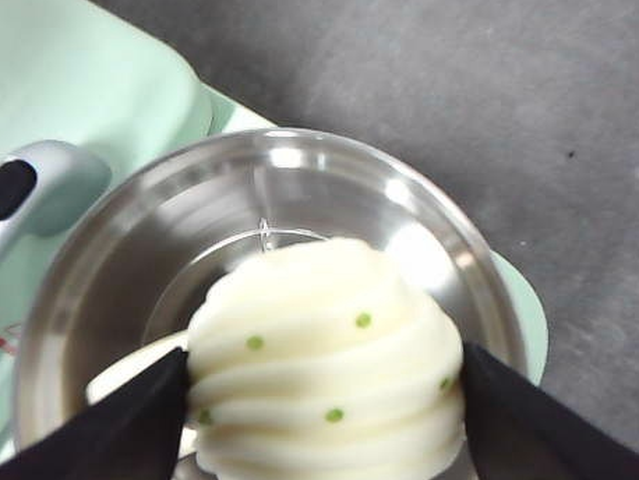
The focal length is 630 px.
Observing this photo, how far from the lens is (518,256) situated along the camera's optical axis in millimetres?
338

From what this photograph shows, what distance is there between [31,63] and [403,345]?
235mm

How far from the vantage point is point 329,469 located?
0.331ft

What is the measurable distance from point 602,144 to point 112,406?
324 mm

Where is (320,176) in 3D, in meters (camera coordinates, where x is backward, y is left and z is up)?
(-0.214, 0.000, 0.022)

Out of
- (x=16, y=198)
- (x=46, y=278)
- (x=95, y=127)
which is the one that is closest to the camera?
(x=46, y=278)

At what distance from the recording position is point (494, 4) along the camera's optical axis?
36.8 centimetres

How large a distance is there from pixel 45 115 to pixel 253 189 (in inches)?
4.21

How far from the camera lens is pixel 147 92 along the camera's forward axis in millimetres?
267

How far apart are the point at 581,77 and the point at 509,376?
0.300m

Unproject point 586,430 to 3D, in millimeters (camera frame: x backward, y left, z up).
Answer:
(-89, -37, -26)

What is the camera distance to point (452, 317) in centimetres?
20.3

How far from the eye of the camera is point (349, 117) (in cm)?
35.6

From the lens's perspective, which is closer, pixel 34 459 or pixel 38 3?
pixel 34 459

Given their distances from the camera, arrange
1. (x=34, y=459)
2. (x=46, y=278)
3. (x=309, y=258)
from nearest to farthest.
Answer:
(x=34, y=459) < (x=309, y=258) < (x=46, y=278)

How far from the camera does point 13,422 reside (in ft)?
0.621

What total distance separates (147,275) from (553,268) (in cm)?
21.6

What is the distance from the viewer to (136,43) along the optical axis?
27.2cm

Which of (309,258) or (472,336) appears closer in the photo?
(309,258)

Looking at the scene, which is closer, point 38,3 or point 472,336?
point 472,336

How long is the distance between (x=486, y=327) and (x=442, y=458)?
93 mm

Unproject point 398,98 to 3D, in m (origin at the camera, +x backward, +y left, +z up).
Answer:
(-0.358, -0.045, 0.081)

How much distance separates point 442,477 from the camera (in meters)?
0.203
